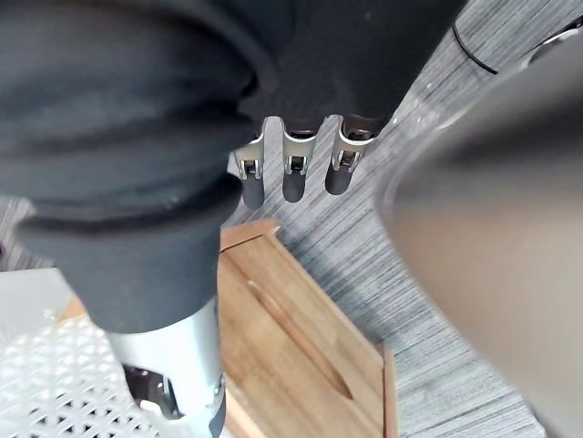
The nightstand at pixel (292, 324) and the point at (373, 93): which is further from the camera?
a: the point at (373, 93)
b: the nightstand at pixel (292, 324)
Answer:
b: the nightstand at pixel (292, 324)
How far does the camera sit from the point at (264, 40)?
a: 3cm
b: 5cm
Answer:
b: 5cm
Order the point at (378, 339) and the point at (308, 104) by distance to the camera: which is closest?
a: the point at (308, 104)
b: the point at (378, 339)
Answer:
a: the point at (308, 104)
